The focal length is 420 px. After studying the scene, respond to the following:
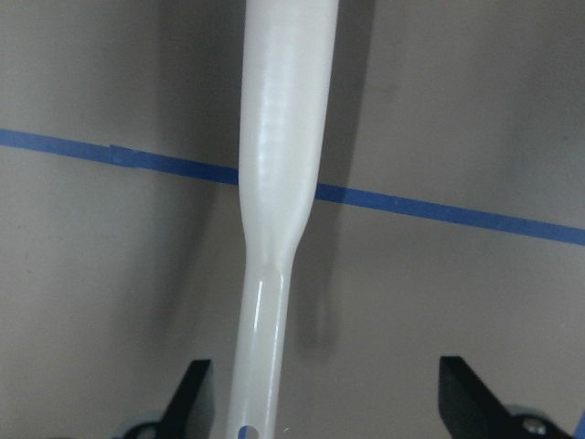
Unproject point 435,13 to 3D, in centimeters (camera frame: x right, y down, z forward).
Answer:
(7.2, -10.7, 22.2)

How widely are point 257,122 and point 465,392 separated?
130mm

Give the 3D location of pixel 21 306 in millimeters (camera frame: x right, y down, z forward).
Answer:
(-186, 61, 283)

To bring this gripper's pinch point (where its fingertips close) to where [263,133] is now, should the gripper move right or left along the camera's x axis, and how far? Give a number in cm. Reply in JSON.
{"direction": "left", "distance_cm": 2.6}

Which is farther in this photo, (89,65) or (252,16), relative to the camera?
(89,65)

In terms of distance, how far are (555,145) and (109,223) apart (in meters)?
0.270

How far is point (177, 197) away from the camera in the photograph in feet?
0.842

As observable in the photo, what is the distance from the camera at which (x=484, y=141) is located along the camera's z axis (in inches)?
9.50

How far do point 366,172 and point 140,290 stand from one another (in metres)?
0.164

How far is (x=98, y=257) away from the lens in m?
0.271

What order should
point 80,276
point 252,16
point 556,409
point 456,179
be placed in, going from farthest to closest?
point 556,409 → point 80,276 → point 456,179 → point 252,16

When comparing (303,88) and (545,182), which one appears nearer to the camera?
(303,88)

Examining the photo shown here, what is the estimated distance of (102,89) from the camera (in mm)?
239

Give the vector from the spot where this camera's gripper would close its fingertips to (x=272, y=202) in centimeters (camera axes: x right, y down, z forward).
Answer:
(-2.2, -6.6, 3.4)

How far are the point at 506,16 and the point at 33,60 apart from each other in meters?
0.259

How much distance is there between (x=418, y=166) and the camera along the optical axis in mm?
247

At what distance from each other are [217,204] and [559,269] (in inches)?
8.56

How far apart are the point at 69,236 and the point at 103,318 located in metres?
0.060

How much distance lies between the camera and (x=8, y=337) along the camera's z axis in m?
0.291

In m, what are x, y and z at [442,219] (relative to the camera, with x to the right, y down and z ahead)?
(0.088, 0.002, 0.256)

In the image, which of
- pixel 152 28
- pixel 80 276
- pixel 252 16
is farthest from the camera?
pixel 80 276

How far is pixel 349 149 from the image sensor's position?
0.245 metres

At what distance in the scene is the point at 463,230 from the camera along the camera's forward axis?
0.847ft

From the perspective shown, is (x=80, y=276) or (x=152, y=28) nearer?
(x=152, y=28)

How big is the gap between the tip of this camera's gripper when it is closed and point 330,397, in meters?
0.155

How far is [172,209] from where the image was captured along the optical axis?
10.21 inches

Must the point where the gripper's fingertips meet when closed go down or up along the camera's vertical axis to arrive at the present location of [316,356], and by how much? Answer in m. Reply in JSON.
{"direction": "down", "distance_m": 0.035}
